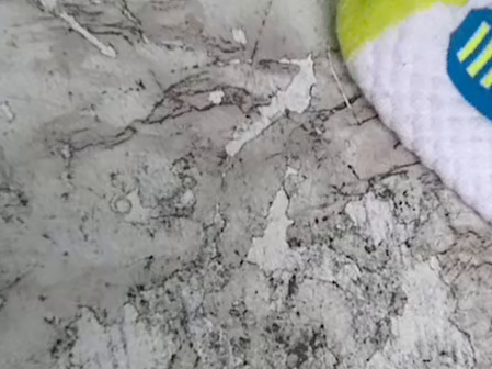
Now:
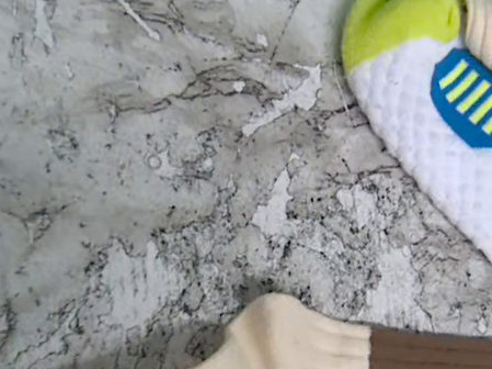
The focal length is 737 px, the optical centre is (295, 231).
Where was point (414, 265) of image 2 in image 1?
[445, 278]
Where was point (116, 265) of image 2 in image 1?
[89, 339]
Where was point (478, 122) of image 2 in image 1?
out of view
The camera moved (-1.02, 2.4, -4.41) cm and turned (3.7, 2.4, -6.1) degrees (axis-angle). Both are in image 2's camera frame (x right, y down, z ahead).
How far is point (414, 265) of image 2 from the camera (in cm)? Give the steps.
Match in image 1: (445, 278)
Lens distortion: small
Without the rotation = (445, 278) rotated by (-3.7, -2.4, 6.1) degrees = (406, 340)
Shift in y = 340 - 265 = 75 px
Pixels from centre = 340 - 231 = 109 px
Depth = (focal length * move down - pixels from centre * move ahead) / shift = (737 * 2.4 - 109 * (-4.41)) / 75 = (1768.8 - (-480.69)) / 75 = 2249.49 / 75 = 30.0 cm
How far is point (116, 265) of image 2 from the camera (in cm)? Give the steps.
Match in image 1: (89, 339)
Lens distortion: small, but non-square pixels can throw off triangulation
Estimated depth ~ 24.8 cm
